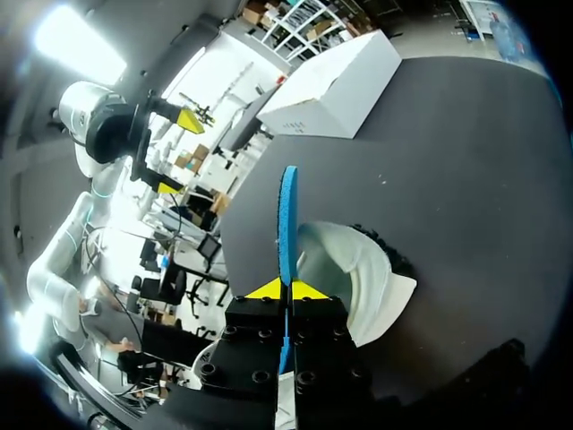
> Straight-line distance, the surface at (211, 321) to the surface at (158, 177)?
7.8ft
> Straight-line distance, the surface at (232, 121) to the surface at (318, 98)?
7.0ft
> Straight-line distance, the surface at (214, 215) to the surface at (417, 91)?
8.2ft
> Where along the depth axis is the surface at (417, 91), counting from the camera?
0.8ft
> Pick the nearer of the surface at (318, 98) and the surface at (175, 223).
the surface at (318, 98)
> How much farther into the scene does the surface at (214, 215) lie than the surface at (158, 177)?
7.1ft
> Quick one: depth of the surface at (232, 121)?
6.7ft
